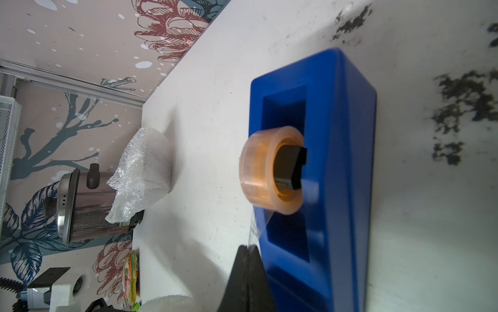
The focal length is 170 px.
<question>What's the actual width across the bubble wrap near x=140, y=180 in millimeters? Just the number.</question>
<answer>116</answer>
